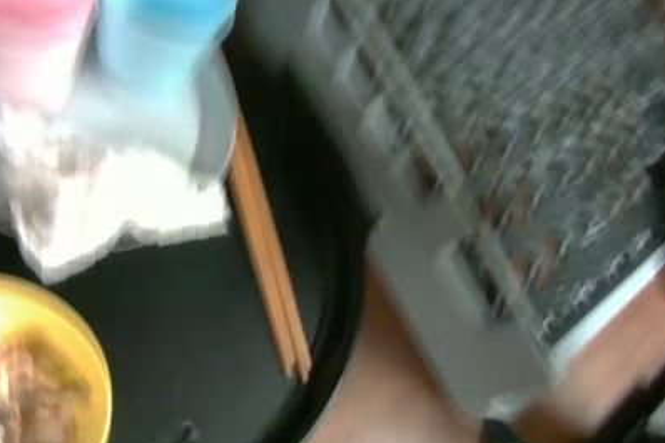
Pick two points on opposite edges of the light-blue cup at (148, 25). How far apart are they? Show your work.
True size ≈ 7.4 cm
Opposite edges: (97, 25), (229, 25)
Apparent size = 229 - 97 = 132 px
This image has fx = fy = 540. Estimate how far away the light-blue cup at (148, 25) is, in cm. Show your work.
Depth = focal length · true size / apparent size = 540 · 7.4 / 132 = 30.3 cm
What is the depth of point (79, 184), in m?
0.338
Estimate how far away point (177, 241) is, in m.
0.358
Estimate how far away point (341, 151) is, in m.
0.410
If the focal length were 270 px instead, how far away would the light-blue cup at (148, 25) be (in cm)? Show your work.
Depth = focal length · true size / apparent size = 270 · 7.4 / 132 = 15.1 cm
